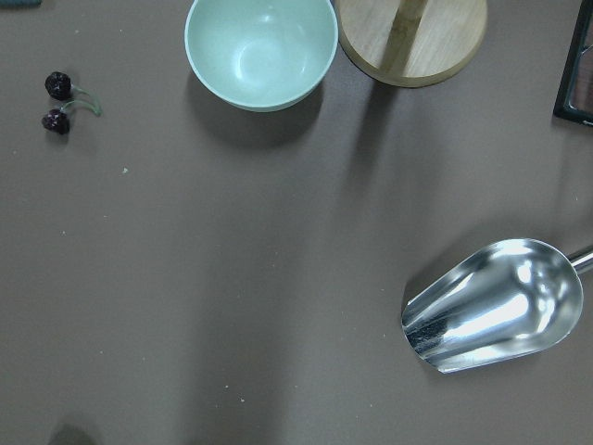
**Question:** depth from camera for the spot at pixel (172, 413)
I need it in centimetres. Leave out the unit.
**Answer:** 39.6

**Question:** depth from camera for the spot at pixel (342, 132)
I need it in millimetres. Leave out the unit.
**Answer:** 420

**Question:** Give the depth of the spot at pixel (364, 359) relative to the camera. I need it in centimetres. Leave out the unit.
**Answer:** 39.7

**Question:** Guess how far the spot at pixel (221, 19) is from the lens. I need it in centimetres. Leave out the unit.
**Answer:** 40.2

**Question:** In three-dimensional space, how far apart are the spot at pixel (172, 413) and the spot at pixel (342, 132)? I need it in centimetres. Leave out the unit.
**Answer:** 31.0

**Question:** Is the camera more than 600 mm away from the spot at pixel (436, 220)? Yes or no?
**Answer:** no

